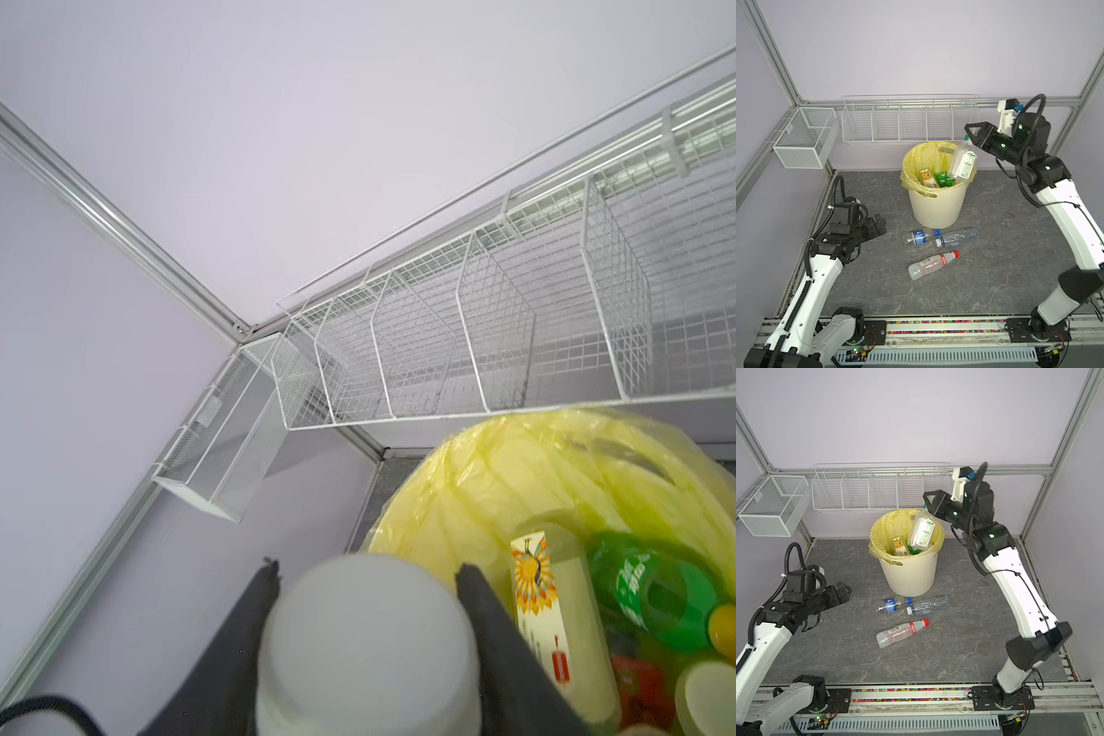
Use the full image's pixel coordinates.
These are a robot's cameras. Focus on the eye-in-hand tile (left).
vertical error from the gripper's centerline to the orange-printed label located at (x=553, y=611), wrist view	Down 24.4 cm
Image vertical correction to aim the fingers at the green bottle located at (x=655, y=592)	Down
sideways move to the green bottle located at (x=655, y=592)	Right 22.5 cm
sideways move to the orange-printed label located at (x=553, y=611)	Right 15.8 cm
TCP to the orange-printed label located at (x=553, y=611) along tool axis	15.2 cm
